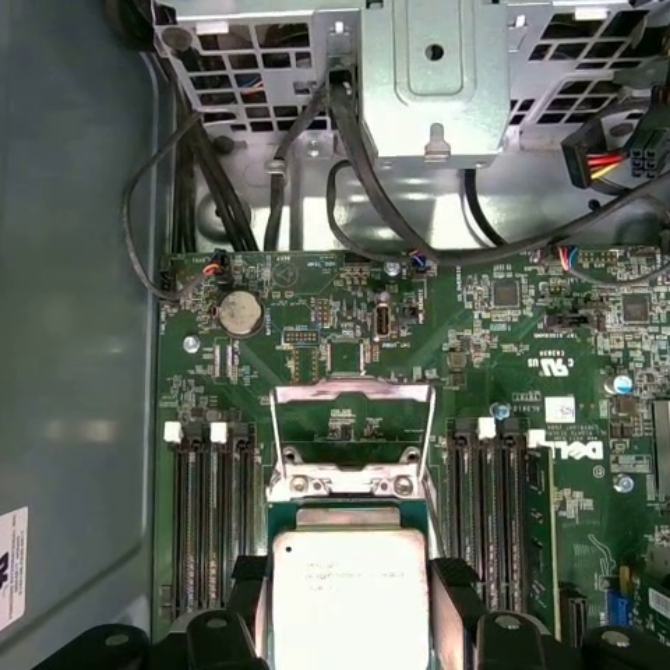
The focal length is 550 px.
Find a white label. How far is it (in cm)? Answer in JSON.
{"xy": [7, 578], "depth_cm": 14.6}
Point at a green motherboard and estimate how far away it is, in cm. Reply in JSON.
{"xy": [517, 341], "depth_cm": 25.2}
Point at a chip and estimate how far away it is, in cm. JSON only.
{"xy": [507, 293], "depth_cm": 25.4}
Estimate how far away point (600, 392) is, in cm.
24.7
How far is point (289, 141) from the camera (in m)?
0.271
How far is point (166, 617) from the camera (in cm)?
24.9
